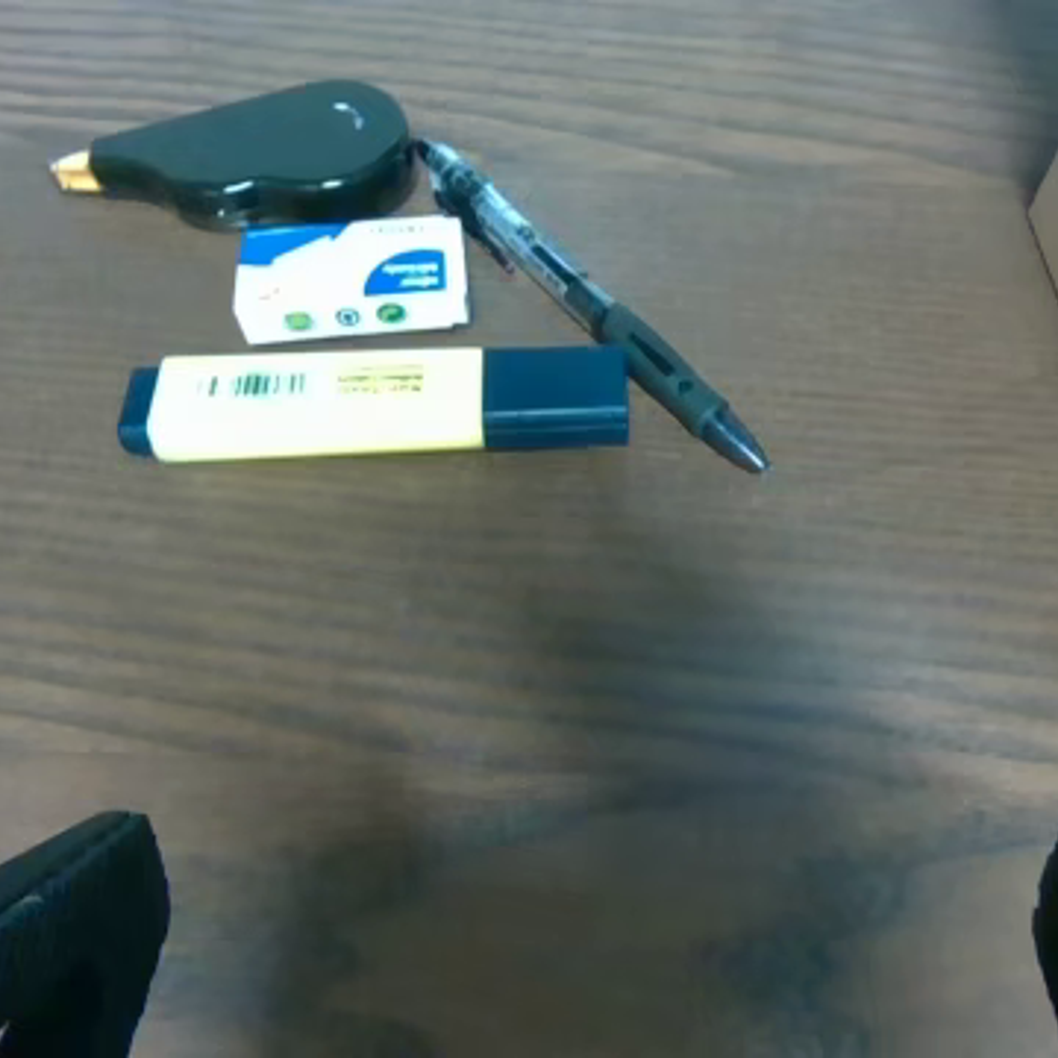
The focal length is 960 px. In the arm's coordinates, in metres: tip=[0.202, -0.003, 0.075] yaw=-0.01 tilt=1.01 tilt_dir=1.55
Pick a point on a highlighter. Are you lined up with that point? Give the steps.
Highlighter: pixel (277, 407)
Where the gripper would land, going straight down: (573, 980)
Gap right in the image ≈ -0.070 m
Gap up in the image ≈ 0.114 m
Image right, in the arm's axes = (cos(yaw), sin(yaw)) = (cos(-0.01), sin(-0.01)) = (1.000, -0.010)
Image up, in the arm's axes = (-sin(yaw), cos(yaw)) = (0.010, 1.000)
Move = gap right · image right + gap up · image up = -0.070 · (1.000, -0.010) + 0.114 · (0.010, 1.000) = (-0.069, 0.115) m
Target = tip + move = (0.202, -0.003) + (-0.069, 0.115) = (0.133, 0.112) m
Length of the move = √((-0.069)² + 0.115²) = 0.134 m
Lined up (within 0.02 m)? 0.134 ≥ 0.02, so no
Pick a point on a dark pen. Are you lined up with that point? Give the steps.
Dark pen: pixel (465, 192)
Where the gripper would land, going straight down: (573, 980)
Gap right in the image ≈ -0.035 m
Gap up in the image ≈ 0.195 m
Image right, in the arm's axes = (cos(yaw), sin(yaw)) = (cos(-0.01), sin(-0.01)) = (1.000, -0.010)
Image up, in the arm's axes = (-sin(yaw), cos(yaw)) = (0.010, 1.000)
Move = gap right · image right + gap up · image up = -0.035 · (1.000, -0.010) + 0.195 · (0.010, 1.000) = (-0.033, 0.195) m
Target = tip + move = (0.202, -0.003) + (-0.033, 0.195) = (0.169, 0.192) m
Length of the move = √((-0.033)² + 0.195²) = 0.198 m
Lined up (within 0.02 m)? 0.198 ≥ 0.02, so no
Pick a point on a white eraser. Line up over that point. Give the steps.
White eraser: pixel (336, 280)
Where the gripper would land, going straight down: (573, 980)
Gap right in the image ≈ -0.063 m
Gap up in the image ≈ 0.152 m
Image right, in the arm's axes = (cos(yaw), sin(yaw)) = (cos(-0.01), sin(-0.01)) = (1.000, -0.010)
Image up, in the arm's axes = (-sin(yaw), cos(yaw)) = (0.010, 1.000)
Move = gap right · image right + gap up · image up = -0.063 · (1.000, -0.010) + 0.152 · (0.010, 1.000) = (-0.061, 0.153) m
Target = tip + move = (0.202, -0.003) + (-0.061, 0.153) = (0.141, 0.150) m
Length of the move = √((-0.061)² + 0.153²) = 0.165 m
Lined up before moving (within 0.02 m)? 0.165 ≥ 0.02, so no
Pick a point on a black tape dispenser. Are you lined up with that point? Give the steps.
Black tape dispenser: pixel (283, 157)
Where the gripper would land, going straight down: (573, 980)
Gap right in the image ≈ -0.083 m
Gap up in the image ≈ 0.196 m
Image right, in the arm's axes = (cos(yaw), sin(yaw)) = (cos(-0.01), sin(-0.01)) = (1.000, -0.010)
Image up, in the arm's axes = (-sin(yaw), cos(yaw)) = (0.010, 1.000)
Move = gap right · image right + gap up · image up = -0.083 · (1.000, -0.010) + 0.196 · (0.010, 1.000) = (-0.081, 0.197) m
Target = tip + move = (0.202, -0.003) + (-0.081, 0.197) = (0.121, 0.194) m
Length of the move = √((-0.081)² + 0.197²) = 0.213 m
Lined up (within 0.02 m)? 0.213 ≥ 0.02, so no
